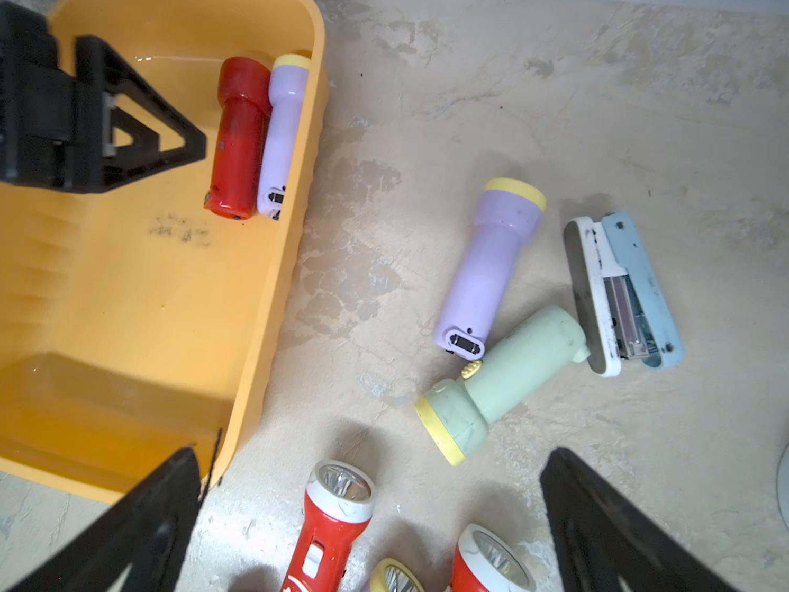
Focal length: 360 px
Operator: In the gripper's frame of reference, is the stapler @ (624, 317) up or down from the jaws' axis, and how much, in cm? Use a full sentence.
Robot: The gripper's vertical error to the stapler @ (624, 317), expressed in its own frame, is 4.8 cm down.
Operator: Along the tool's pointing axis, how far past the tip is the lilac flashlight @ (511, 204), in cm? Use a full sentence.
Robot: In the pointing direction, the distance still to close between the jaws and the lilac flashlight @ (511, 204) is 17.8 cm.
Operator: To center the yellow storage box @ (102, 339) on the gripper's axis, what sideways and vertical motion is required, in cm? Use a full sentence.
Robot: To center the yellow storage box @ (102, 339) on the tool axis, the gripper moves 24.4 cm left and 10.5 cm down.
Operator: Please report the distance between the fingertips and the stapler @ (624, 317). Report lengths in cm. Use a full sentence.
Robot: From the end effector fingertips to the stapler @ (624, 317) it is 22.9 cm.
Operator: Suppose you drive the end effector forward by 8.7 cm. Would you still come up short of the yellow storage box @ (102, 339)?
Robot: Yes
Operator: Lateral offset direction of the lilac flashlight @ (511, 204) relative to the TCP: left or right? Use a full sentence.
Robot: To reach the lilac flashlight @ (511, 204), the hand has to go right.
